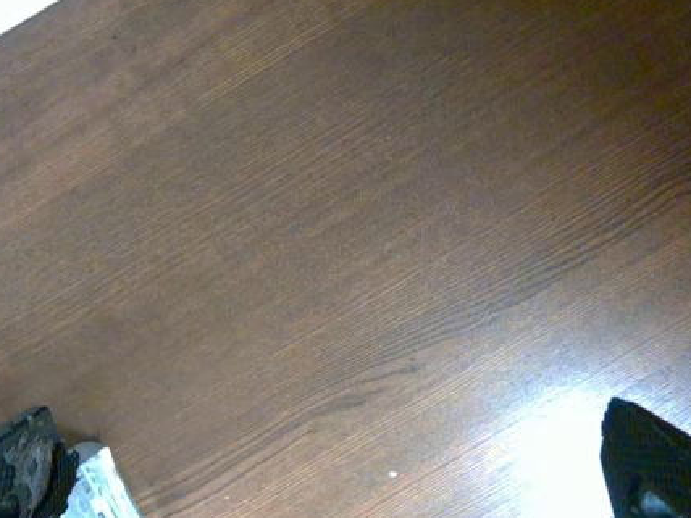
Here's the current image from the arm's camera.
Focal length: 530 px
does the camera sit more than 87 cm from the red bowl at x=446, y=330 I don't see a red bowl.
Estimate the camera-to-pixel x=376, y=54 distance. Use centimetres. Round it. ~44 cm
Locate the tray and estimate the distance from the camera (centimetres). This photo doesn't show any tray.
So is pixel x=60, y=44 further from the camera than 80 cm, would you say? Nope
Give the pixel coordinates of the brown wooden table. x=331, y=199
